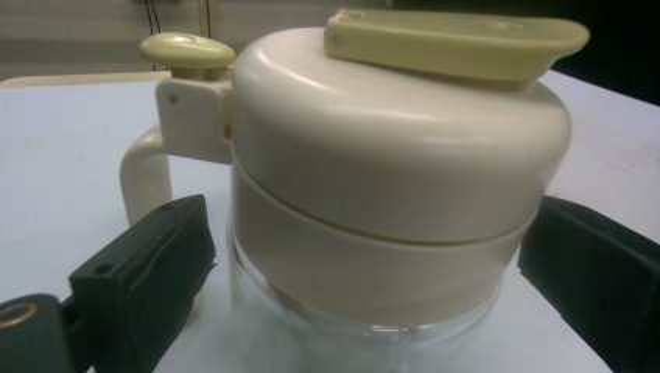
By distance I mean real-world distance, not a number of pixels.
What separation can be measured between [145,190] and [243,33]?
4.874ft

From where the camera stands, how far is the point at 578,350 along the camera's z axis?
0.520ft

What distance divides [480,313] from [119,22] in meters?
1.397

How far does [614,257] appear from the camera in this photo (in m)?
0.064

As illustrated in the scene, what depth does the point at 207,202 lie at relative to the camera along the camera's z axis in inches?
8.16

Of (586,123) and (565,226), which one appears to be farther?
(586,123)

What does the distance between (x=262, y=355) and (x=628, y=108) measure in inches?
23.68

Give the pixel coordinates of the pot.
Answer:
(388, 171)

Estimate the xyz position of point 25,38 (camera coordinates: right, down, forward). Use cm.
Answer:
(-93.5, -45.7, 103.2)

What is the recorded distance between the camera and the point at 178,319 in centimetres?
7.4

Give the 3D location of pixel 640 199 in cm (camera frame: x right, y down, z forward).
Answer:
(25.9, 1.1, 28.0)

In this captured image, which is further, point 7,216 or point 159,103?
point 7,216

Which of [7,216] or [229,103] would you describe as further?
[7,216]

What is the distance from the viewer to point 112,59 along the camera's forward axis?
118.3 centimetres

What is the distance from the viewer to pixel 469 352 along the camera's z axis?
0.151 meters

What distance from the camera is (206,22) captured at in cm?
129.9

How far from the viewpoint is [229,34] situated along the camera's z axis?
137.3 cm

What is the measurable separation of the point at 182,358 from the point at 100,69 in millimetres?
1378
